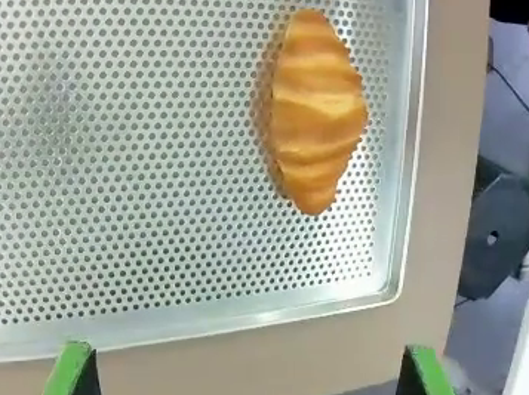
Quick one: depth of the golden croissant at 320,110?
1. 34.5 cm
2. 66.0 cm
Answer:
1
teleop here, will the golden croissant at 320,110 fit between the pads at 4 cm open?
1. Yes
2. No
Answer:
2
Longest side of the golden croissant at 320,110 — how long?
1. 14.1 cm
2. 20.8 cm
Answer:
1
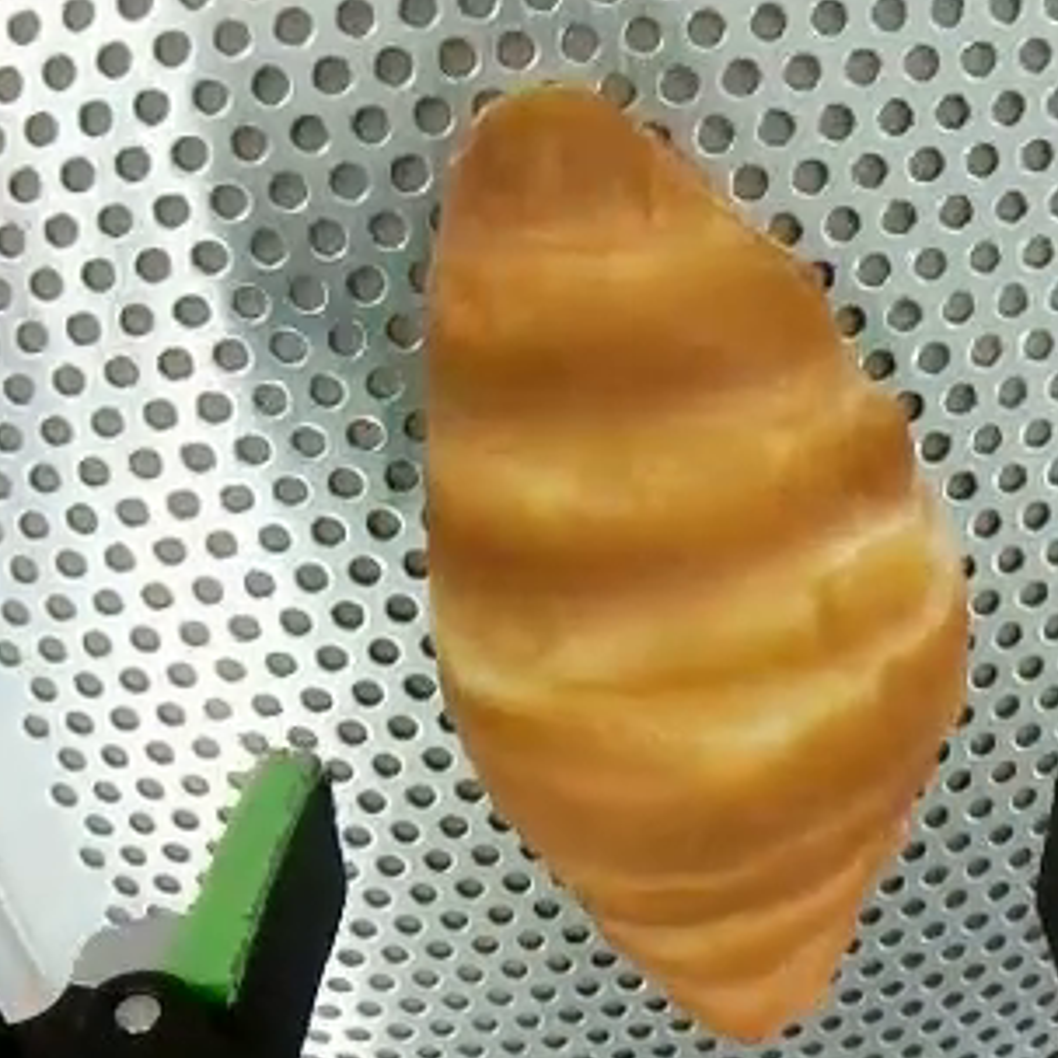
Quick one: depth of the bread at 700,595?
1. 29.6 cm
2. 13.8 cm
Answer:
2
teleop here, will the bread at 700,595 fit between the pads at 3 cm open?
1. No
2. Yes
Answer:
1
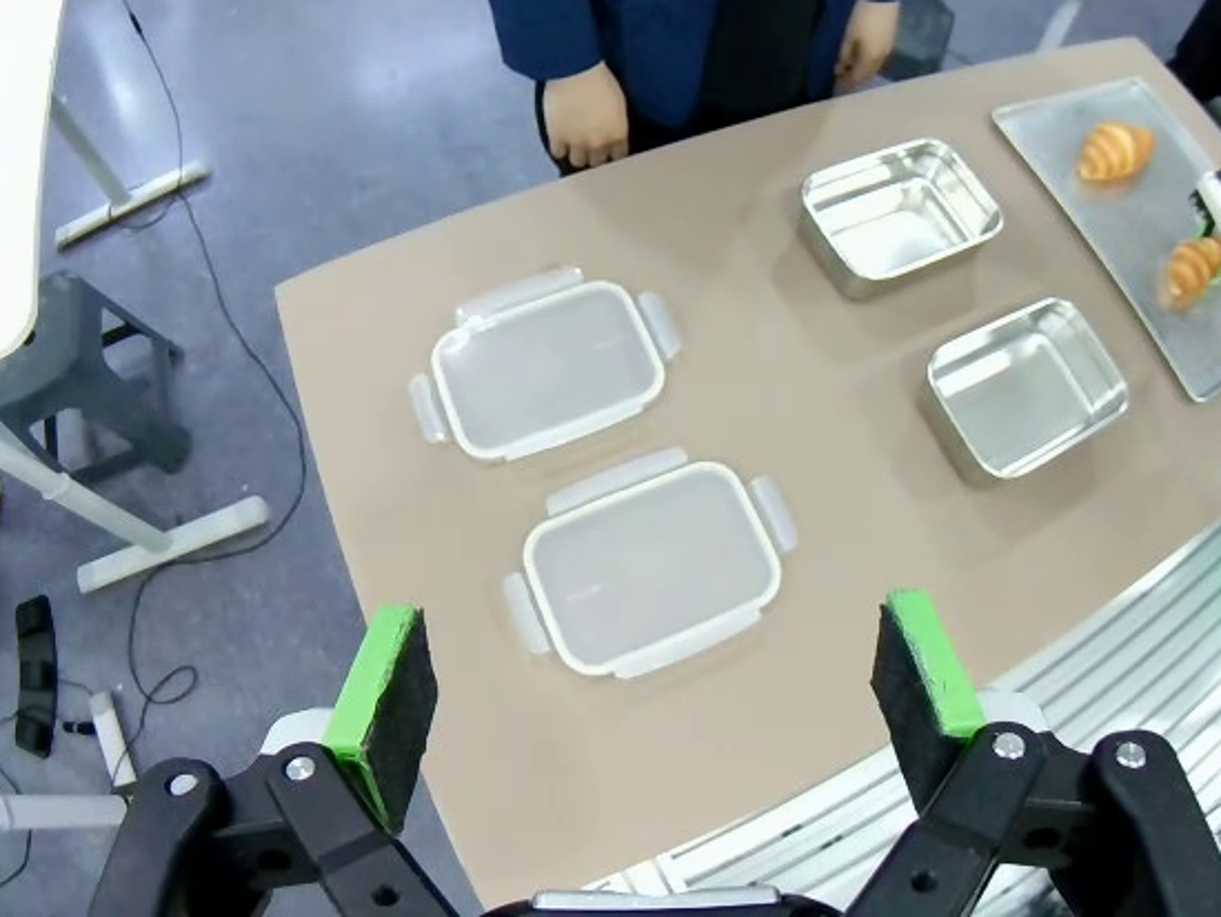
Quick one: depth of the bread at 1115,152?
1. 51.1 cm
2. 32.7 cm
3. 79.9 cm
4. 20.9 cm
Answer:
3
teleop here, will the container at 889,212 fit between the pads at 9 cm open?
1. No
2. Yes
Answer:
1
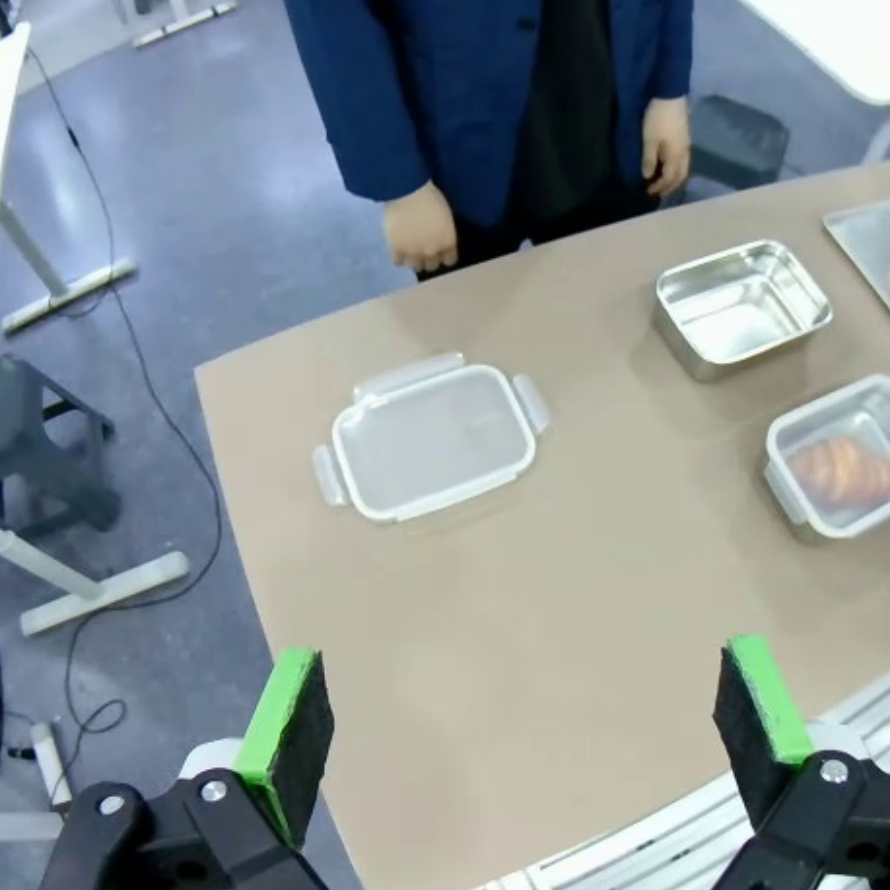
Quick one: depth of the container at 729,308?
1. 78.3 cm
2. 122.0 cm
Answer:
1
